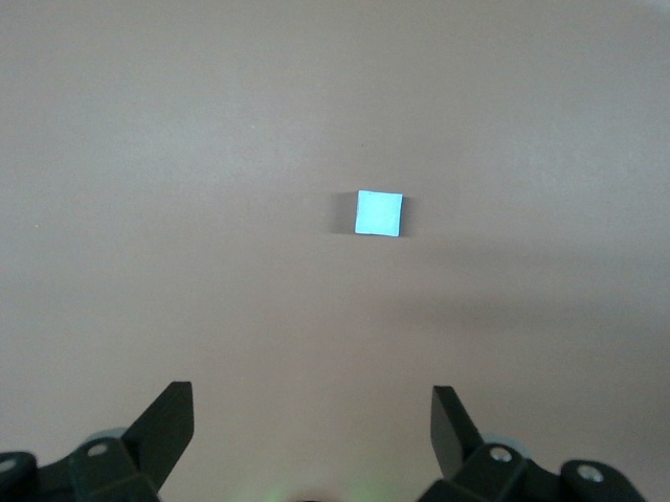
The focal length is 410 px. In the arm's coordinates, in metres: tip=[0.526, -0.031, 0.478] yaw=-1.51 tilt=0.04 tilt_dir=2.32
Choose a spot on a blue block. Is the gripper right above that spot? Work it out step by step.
Blue block: at (378, 217)
Where the gripper would land: (341, 260)
Offset right in the image ≈ 0.055 m
Offset up in the image ≈ 0.069 m
Image right, in the arm's axes = (cos(yaw), sin(yaw)) = (cos(-1.51), sin(-1.51)) = (0.061, -0.998)
Image up, in the arm's axes = (-sin(yaw), cos(yaw)) = (0.998, 0.061)
Move = offset right · image right + offset up · image up = 0.055 · (0.061, -0.998) + 0.069 · (0.998, 0.061) = (0.072, -0.051) m
Goal = tip + move = (0.526, -0.031) + (0.072, -0.051) = (0.598, -0.082) m
Length of the move = √(0.072² + (-0.051)²) = 0.088 m
Lined up (within 0.02 m)? 0.088 ≥ 0.02, so no
